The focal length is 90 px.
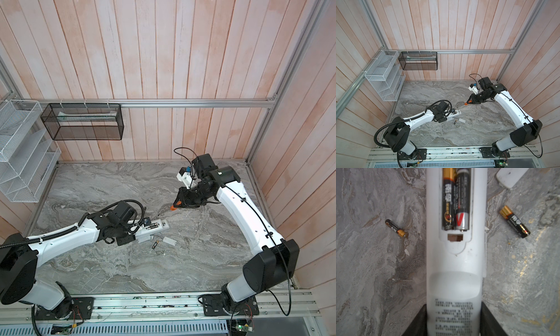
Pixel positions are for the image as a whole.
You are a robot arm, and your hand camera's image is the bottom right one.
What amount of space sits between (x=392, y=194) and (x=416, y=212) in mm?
57

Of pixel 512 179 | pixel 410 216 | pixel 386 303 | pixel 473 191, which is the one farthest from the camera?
pixel 386 303

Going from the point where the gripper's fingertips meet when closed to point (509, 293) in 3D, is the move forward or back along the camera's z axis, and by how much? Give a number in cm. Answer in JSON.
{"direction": "forward", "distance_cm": 3.3}

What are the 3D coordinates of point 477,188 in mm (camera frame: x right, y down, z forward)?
(23, -45, 72)

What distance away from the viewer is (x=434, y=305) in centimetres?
7.7

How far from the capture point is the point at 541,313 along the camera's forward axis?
0.115 m

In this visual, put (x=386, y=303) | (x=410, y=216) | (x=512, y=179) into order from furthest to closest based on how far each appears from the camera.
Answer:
(x=386, y=303) > (x=410, y=216) > (x=512, y=179)

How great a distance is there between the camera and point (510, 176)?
110 mm

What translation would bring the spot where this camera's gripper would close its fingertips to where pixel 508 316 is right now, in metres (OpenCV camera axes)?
(0.083, 0.034, 0.036)

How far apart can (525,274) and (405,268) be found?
0.190 m

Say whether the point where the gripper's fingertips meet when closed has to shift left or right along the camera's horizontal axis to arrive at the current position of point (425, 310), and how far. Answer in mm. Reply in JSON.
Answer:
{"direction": "left", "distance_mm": 24}

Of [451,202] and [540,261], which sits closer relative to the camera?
[451,202]

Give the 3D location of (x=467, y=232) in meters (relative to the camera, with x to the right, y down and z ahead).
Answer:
(0.015, -0.014, 0.073)

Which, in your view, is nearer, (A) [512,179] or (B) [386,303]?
(A) [512,179]

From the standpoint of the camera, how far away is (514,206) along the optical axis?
0.115 meters

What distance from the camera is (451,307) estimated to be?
7.5 centimetres

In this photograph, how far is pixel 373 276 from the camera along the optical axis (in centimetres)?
20.7

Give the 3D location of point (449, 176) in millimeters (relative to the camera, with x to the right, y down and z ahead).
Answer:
(2, -53, 72)

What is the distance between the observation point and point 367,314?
22.6cm

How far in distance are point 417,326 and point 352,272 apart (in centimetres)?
25.5

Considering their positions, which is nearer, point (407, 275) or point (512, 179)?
point (512, 179)

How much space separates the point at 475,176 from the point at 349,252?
0.952ft

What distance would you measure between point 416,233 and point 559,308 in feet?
0.729

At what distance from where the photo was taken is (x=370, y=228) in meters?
0.196

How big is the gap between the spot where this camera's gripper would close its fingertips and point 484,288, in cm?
6.6

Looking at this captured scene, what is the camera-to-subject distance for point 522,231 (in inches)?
4.20

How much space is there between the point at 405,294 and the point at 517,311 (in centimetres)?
18.8
